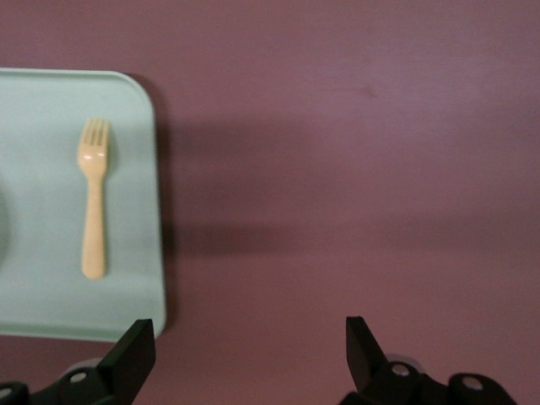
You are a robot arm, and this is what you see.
to get to the fork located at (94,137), which way does the gripper go and how far on each axis
14.4 cm left, 10.4 cm up and 13.5 cm forward, gripper frame.
At what distance from the camera does the light green tray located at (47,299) appear?
Depth: 33.5 cm.
Could you work out how far sideways the hand must move to line up with the light green tray?
About 22.0 cm left, I think.
